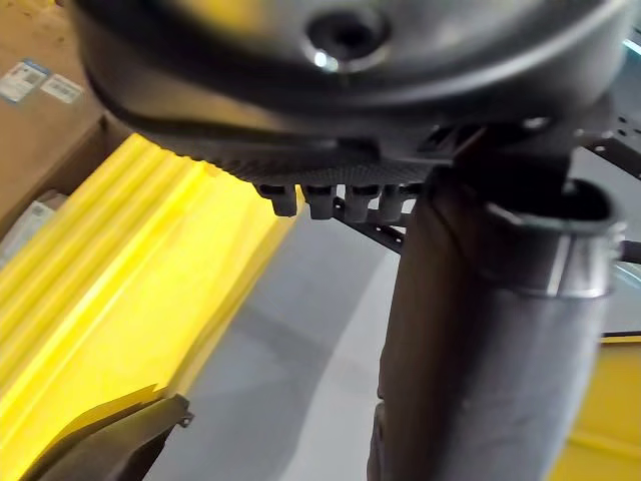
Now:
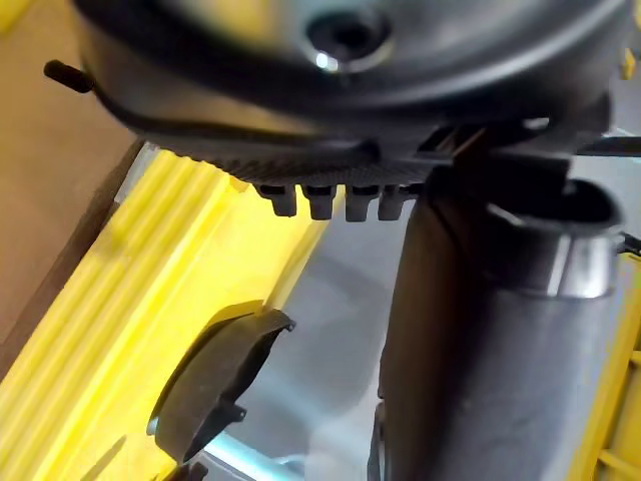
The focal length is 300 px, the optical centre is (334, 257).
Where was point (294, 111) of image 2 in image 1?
on the gripper
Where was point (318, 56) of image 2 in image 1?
moved
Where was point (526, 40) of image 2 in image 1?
on the gripper
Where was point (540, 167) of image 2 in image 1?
on the gripper
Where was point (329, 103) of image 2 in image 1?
on the gripper
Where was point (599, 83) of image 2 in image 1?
on the gripper
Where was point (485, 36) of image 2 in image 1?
on the gripper
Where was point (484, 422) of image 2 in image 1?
on the gripper
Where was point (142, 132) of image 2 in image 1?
on the gripper
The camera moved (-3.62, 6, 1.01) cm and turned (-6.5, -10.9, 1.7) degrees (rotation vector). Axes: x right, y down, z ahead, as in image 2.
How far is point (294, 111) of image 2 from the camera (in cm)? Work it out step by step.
In image 1: it moves with the camera, so can't triangulate
Depth by eye ≈ 4.6 cm
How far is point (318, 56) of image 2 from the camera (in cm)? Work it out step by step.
In image 1: it moved, so can't triangulate
Depth by eye ≈ 4.2 cm
